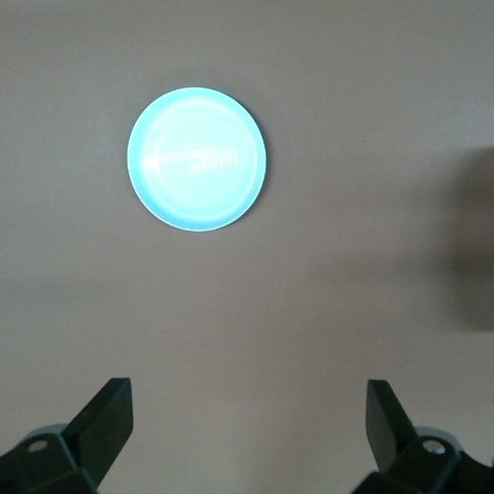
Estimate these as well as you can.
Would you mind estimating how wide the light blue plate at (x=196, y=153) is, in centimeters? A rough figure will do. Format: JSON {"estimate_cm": 18}
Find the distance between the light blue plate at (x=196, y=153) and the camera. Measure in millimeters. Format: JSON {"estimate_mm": 532}
